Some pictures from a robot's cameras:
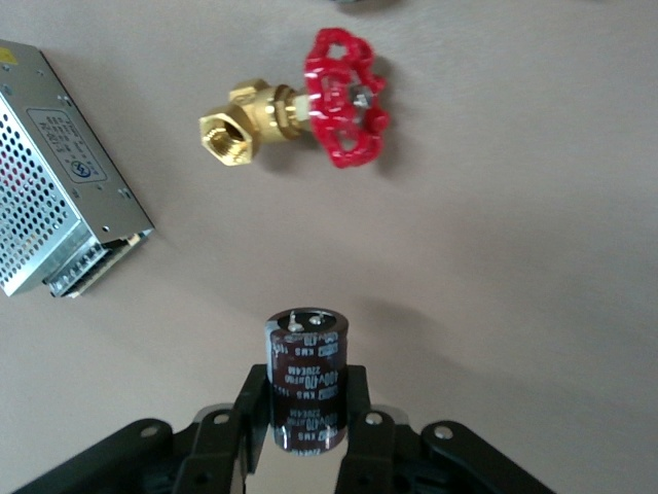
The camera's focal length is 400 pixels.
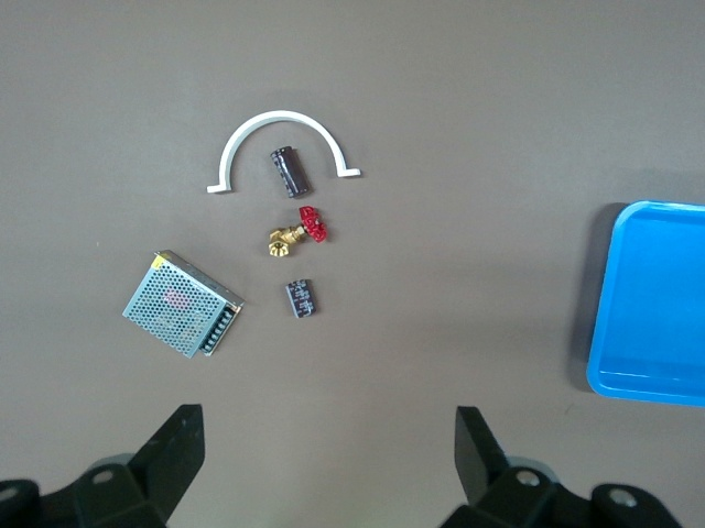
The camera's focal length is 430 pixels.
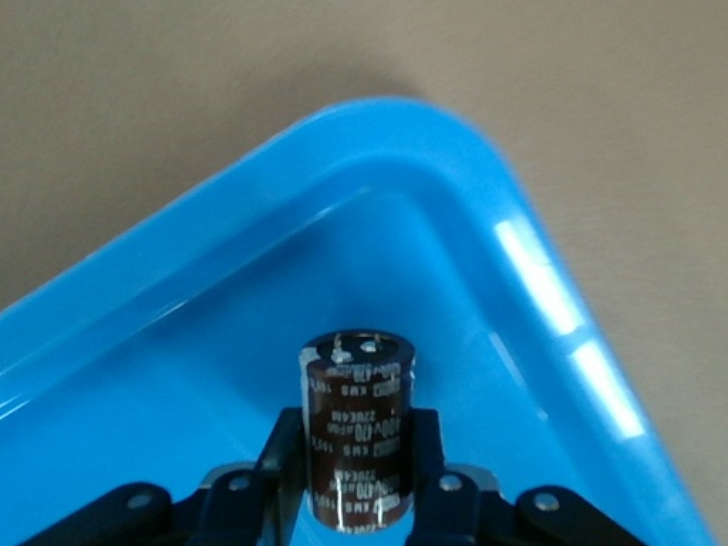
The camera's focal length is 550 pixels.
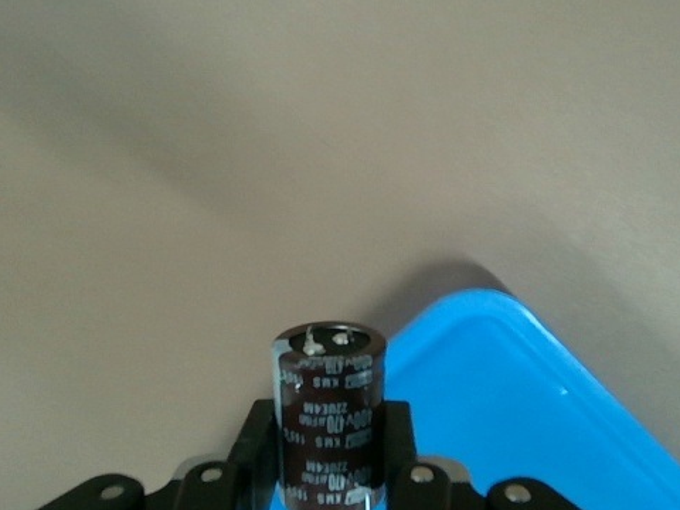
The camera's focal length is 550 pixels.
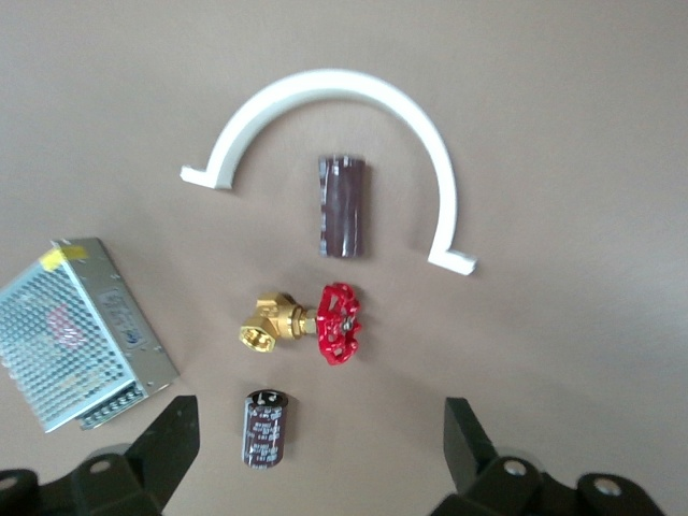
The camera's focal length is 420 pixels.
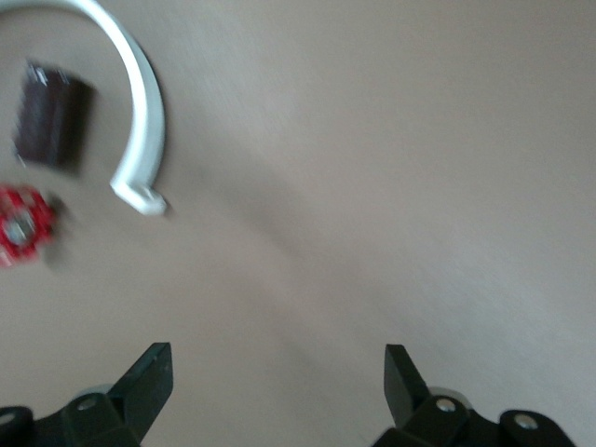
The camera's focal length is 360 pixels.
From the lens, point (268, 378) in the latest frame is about 11 in away.
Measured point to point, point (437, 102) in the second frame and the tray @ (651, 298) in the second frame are 16 in apart.
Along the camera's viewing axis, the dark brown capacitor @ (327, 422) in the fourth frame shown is 5 in out.
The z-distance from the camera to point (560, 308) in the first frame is 7 in.
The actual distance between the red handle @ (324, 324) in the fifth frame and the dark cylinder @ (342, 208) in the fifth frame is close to 3 in.
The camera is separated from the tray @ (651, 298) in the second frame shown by 23 in.
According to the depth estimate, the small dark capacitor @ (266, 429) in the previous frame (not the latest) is 11 in from the camera.
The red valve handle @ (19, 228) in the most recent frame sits 9 in from the camera.
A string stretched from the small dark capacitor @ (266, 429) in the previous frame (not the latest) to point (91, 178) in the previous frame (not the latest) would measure 9 in.
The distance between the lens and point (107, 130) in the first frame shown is 9 in.
